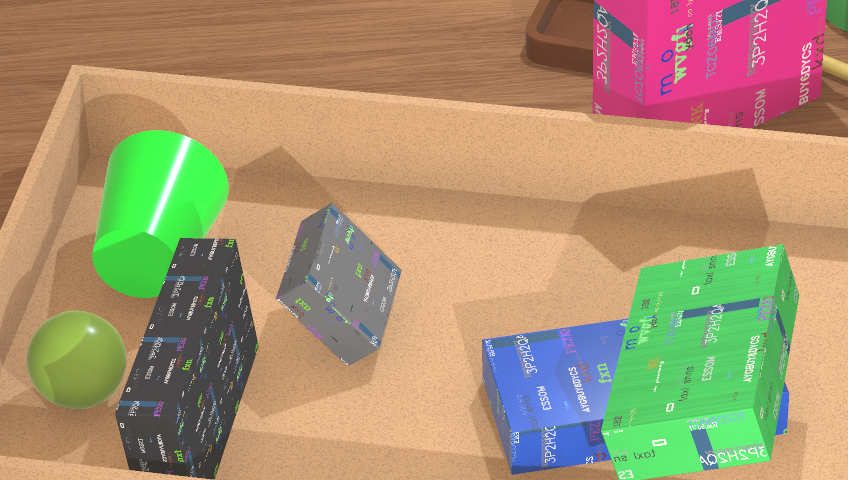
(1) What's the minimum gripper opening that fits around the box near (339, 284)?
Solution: About 0.08 m.
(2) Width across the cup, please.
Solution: About 0.08 m.
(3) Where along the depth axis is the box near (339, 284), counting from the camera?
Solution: About 2.20 m.
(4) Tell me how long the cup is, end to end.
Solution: About 0.11 m.
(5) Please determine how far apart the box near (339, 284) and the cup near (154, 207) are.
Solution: About 0.14 m.
